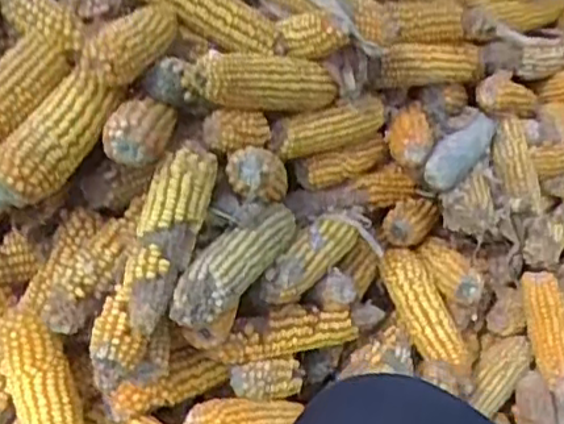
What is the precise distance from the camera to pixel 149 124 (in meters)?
0.600

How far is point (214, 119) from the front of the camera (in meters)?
0.666

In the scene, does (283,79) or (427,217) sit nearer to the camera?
(283,79)

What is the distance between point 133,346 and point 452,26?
0.428m

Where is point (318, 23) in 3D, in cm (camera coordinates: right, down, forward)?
(3.2, -16.2, 66.3)

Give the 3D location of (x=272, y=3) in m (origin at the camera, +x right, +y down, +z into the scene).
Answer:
(-0.008, -0.191, 0.709)

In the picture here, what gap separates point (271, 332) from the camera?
723 mm

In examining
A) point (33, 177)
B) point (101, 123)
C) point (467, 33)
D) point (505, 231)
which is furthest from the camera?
point (505, 231)

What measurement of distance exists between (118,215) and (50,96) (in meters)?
0.118

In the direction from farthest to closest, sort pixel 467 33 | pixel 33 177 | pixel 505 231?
pixel 505 231 > pixel 467 33 > pixel 33 177

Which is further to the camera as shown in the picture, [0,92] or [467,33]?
[467,33]

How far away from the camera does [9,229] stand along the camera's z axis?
2.272 ft

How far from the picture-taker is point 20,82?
0.604m

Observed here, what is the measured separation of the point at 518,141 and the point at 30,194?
56.1 cm

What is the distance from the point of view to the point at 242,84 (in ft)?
2.079

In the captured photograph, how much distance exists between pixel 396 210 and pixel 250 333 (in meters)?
0.252

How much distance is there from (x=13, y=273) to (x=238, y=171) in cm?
22.5

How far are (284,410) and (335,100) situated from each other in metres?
0.302

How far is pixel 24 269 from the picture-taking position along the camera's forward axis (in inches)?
27.47

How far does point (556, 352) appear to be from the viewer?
855mm

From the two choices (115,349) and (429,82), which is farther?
(429,82)

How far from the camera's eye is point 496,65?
2.877ft

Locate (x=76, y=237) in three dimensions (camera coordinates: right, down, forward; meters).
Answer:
(-0.175, 0.022, 0.664)
